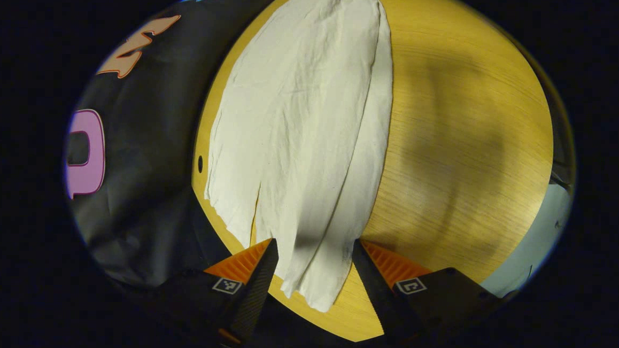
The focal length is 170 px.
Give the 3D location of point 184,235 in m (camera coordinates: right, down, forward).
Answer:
(-0.424, 0.232, 0.424)

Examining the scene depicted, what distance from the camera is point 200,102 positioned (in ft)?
1.32

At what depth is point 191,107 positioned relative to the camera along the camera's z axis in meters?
0.38

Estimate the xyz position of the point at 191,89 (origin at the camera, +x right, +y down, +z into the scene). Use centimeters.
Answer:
(-35.3, -27.8, 35.3)

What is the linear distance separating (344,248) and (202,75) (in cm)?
58.7

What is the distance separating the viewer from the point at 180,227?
41.9 centimetres

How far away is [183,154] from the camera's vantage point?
42.5 cm

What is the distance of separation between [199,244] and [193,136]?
405 mm

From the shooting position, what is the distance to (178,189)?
1.419ft

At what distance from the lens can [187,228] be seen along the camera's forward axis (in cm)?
44.2

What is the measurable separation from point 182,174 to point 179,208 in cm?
12.9

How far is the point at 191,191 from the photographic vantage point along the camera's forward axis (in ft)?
1.58

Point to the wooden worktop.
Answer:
(458,153)

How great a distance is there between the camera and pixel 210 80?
1.278 ft
